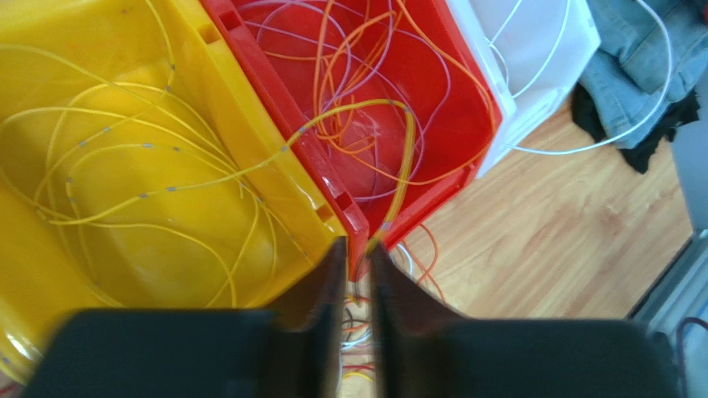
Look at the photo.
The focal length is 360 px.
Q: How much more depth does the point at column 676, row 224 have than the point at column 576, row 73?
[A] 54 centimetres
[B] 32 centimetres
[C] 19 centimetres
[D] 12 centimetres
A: [C]
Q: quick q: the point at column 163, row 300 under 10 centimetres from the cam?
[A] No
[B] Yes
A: [A]
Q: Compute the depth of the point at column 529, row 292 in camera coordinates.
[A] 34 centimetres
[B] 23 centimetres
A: [A]
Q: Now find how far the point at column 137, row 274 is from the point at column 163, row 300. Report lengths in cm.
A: 2 centimetres
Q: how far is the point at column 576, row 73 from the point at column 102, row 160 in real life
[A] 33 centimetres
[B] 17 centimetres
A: [A]
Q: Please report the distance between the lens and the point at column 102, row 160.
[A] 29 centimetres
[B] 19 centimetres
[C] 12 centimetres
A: [B]
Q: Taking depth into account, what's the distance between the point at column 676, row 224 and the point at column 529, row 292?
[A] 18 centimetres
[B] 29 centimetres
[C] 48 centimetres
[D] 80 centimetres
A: [B]
